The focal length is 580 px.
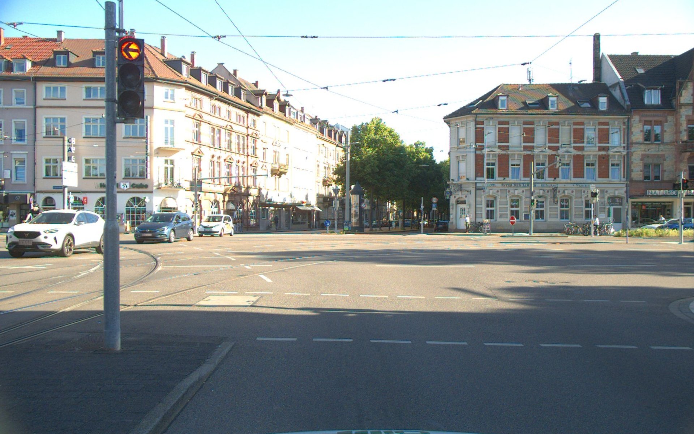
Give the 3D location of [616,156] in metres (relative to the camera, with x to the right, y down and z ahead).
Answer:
(26.25, -5.37, 58.14)

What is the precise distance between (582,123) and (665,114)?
8.35 m

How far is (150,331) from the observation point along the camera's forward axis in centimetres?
718

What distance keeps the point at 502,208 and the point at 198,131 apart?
107ft

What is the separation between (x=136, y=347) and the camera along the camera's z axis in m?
6.33

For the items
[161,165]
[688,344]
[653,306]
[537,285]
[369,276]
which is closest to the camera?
[688,344]

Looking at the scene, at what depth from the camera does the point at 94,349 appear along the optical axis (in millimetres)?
6197

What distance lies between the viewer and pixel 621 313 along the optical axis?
945 cm

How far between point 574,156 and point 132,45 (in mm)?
57576

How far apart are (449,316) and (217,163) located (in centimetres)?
6041

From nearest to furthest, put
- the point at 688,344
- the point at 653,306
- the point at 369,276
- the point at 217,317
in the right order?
the point at 688,344
the point at 217,317
the point at 653,306
the point at 369,276

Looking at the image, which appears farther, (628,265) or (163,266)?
(628,265)

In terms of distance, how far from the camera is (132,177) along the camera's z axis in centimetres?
5728

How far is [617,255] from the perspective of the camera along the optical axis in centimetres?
2138

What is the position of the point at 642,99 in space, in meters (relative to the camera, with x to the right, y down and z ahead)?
(29.08, -10.90, 58.53)

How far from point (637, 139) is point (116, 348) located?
61.2 metres

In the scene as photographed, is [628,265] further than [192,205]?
No

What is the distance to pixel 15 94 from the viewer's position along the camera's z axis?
56948 mm

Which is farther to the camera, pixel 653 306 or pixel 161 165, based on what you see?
pixel 161 165

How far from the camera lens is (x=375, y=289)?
1148 cm

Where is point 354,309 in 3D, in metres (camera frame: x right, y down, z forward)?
(0.03, 1.43, 9.15)

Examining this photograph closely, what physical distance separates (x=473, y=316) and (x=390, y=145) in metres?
62.7

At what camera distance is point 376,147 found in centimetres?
6826
